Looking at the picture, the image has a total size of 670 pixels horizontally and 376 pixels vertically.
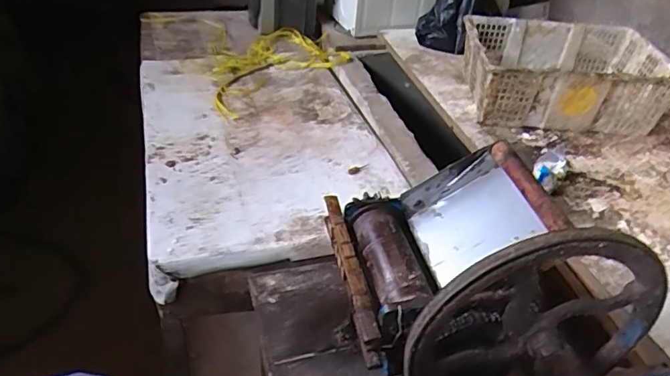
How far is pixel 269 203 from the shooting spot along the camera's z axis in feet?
3.395

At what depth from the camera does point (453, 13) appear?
163.8 centimetres

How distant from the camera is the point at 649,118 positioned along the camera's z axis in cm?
128.6

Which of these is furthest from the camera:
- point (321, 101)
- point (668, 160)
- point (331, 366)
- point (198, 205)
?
point (321, 101)

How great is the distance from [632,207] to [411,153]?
1.564 feet

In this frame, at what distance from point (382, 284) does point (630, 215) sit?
733mm

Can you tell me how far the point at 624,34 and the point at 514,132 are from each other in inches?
20.84

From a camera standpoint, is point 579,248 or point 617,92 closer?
point 579,248

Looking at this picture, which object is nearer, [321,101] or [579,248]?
[579,248]

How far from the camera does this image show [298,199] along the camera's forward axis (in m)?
1.064

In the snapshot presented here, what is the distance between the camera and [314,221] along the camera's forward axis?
3.283 feet

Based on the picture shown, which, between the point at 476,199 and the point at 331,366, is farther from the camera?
the point at 331,366

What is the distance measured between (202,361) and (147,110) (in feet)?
2.218

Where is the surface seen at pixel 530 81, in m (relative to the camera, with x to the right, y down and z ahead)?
(0.461, -0.250, 1.230)

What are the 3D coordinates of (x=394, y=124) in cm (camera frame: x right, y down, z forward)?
(15.0, -16.0, 132.0)

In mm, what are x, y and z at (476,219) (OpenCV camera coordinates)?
(164, 37, 606)

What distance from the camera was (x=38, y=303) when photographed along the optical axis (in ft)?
4.865

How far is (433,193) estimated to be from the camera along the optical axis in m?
0.643

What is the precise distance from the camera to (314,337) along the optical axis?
30.21 inches

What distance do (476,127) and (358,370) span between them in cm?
79.1

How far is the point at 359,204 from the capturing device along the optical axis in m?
0.655

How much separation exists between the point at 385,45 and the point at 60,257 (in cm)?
119.9

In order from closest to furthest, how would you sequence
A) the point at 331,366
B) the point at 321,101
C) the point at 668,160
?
the point at 331,366
the point at 668,160
the point at 321,101
